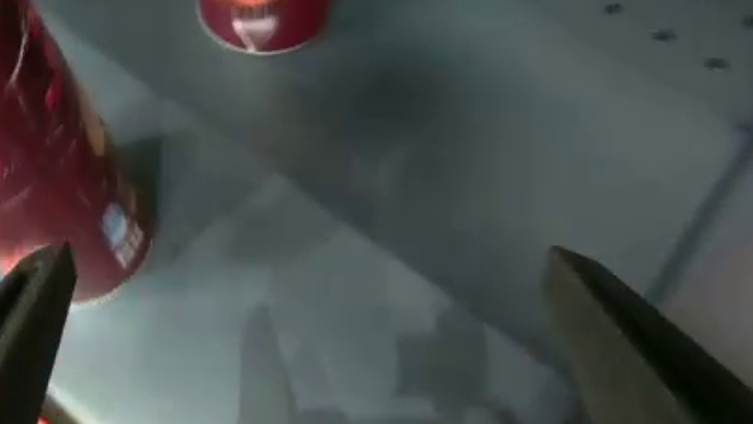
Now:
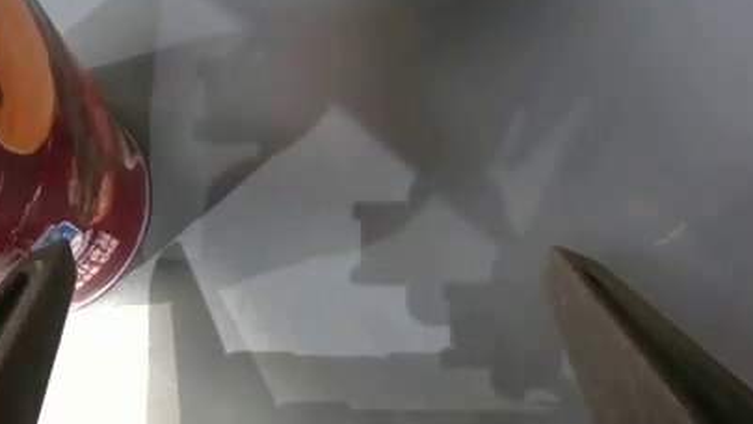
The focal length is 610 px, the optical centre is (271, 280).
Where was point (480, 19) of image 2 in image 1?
[377, 114]
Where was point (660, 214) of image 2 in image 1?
[504, 234]
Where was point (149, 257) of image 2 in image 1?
[154, 266]
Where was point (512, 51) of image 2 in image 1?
[399, 133]
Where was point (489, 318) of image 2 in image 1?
[389, 303]
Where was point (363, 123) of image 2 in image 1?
[300, 180]
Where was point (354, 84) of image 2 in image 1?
[293, 155]
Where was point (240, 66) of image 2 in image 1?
[217, 145]
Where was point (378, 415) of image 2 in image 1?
[312, 368]
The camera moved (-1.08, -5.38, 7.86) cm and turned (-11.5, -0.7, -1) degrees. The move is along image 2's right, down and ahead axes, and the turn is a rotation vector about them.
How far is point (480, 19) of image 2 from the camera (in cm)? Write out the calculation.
In image 1: (377, 114)
Lens distortion: small
With the camera's turn undone = (377, 114) rotated by (11.5, 0.7, 1) degrees = (398, -26)
Parallax in x = 398 − 480 = -82 px
Pixels from centre = 398 − 271 = 127 px
Depth = (focal length × move right − pixels from centre × move ahead) ÷ parallax = (610 × (-1.08) − 127 × 7.86) ÷ (-82) = (-658.8 − 998.22) ÷ (-82) = -1657.02 ÷ (-82) = 20.2 cm
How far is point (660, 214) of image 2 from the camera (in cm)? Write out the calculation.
In image 1: (504, 234)
Lens distortion: small
With the camera's turn undone = (504, 234) rotated by (11.5, 0.7, 1) degrees = (523, 111)
Parallax in x = 523 − 660 = -137 px
Pixels from centre = 523 − 271 = 252 px
Depth = (focal length × move right − pixels from centre × move ahead) ÷ parallax = (610 × (-1.08) − 252 × 7.86) ÷ (-137) = (-658.8 − 1980.72) ÷ (-137) = -2639.52 ÷ (-137) = 19.3 cm
